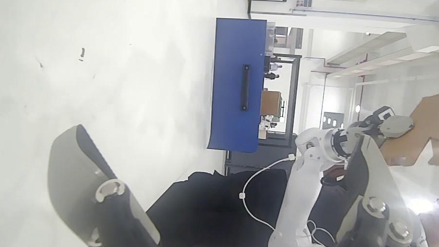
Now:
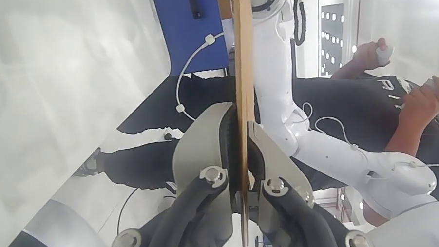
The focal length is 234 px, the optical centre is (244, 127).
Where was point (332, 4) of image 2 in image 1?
[333, 112]
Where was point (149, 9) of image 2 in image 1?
[209, 96]
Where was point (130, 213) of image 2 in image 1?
out of view
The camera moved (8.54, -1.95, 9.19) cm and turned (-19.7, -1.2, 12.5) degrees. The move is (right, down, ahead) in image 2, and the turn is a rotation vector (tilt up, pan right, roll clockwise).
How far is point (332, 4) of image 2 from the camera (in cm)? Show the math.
Match in image 1: (333, 112)
Lens distortion: small
Without the rotation = (333, 112) rotated by (19.7, 1.2, -12.5) degrees = (333, 3)
Shift in x = 333 − 332 = 1 px, too small to triangulate
Depth by eye ≈ 680.2 cm
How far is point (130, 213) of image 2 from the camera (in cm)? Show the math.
Match in image 1: out of view, so can't triangulate
Depth by eye ≈ 144.6 cm
